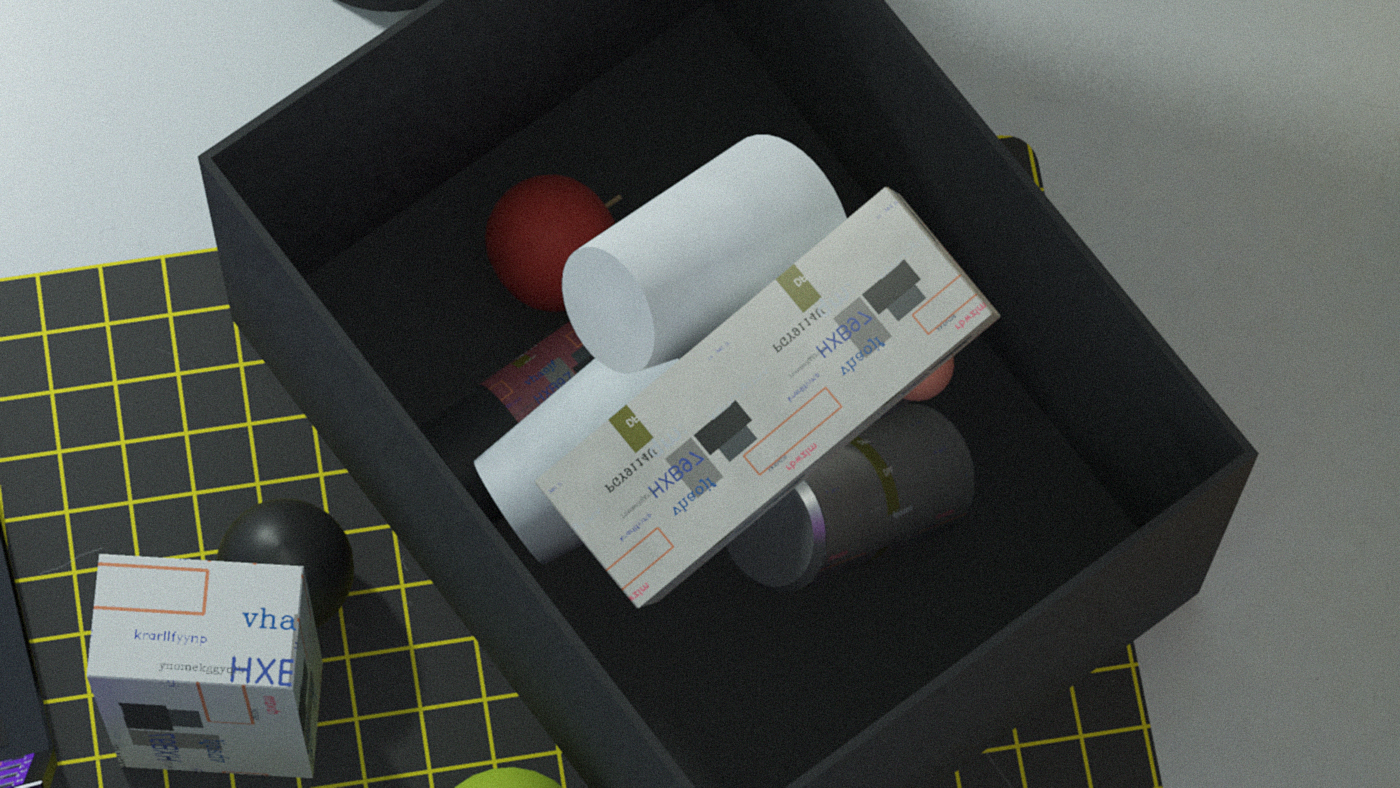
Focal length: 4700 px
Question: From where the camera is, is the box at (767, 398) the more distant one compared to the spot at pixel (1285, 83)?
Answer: No.

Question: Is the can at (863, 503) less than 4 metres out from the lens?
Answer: Yes.

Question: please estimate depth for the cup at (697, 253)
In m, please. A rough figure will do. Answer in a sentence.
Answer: The cup at (697, 253) sits 2.1 metres from the camera.

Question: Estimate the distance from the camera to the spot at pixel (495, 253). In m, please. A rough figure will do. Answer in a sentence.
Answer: The spot at pixel (495, 253) appears at a camera distance of 2.3 metres.

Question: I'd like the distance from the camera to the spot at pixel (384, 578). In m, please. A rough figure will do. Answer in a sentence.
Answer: The depth at the spot at pixel (384, 578) is 2.3 metres.

